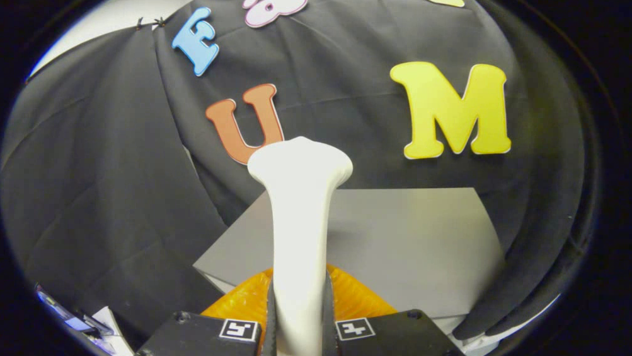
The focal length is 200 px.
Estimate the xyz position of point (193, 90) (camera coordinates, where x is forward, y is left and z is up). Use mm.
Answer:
(570, 436, 372)

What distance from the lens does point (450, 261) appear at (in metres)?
0.193

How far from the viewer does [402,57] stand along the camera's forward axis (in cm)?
38.1

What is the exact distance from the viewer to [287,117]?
0.548 meters

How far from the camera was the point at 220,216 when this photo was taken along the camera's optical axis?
0.843 m

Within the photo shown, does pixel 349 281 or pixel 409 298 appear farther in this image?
pixel 409 298

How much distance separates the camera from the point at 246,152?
2.094 ft

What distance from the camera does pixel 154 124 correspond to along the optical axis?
554 mm

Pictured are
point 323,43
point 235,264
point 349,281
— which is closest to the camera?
point 349,281

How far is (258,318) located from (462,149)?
57.4 centimetres

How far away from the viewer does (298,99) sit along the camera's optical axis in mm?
513

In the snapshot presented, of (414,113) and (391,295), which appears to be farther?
(414,113)

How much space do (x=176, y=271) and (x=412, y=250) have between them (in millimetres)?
898

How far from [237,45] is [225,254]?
63.9 cm

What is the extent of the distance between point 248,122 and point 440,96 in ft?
1.803

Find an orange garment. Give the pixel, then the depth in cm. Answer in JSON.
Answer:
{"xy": [246, 302], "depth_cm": 8.2}

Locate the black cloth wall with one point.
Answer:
(100, 190)

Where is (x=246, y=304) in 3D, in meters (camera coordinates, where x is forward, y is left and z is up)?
(0.080, 0.034, -0.074)

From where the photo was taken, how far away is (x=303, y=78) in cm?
48.0

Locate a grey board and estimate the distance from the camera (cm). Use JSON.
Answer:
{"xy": [416, 252], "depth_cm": 22.8}

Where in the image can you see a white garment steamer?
(299, 228)
